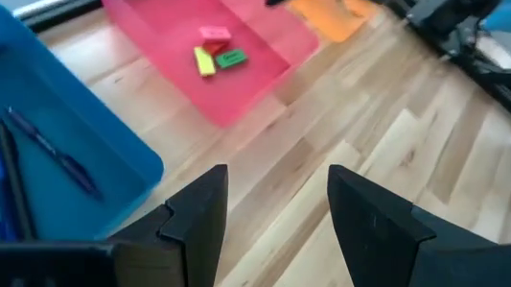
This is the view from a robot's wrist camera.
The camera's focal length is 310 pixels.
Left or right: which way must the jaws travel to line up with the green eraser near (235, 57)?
left

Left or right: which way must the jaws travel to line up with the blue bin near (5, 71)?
left

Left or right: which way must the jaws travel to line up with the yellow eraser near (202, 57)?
left

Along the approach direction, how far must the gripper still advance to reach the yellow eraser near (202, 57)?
346 millimetres

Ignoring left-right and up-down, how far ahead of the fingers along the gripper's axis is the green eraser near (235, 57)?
363 millimetres

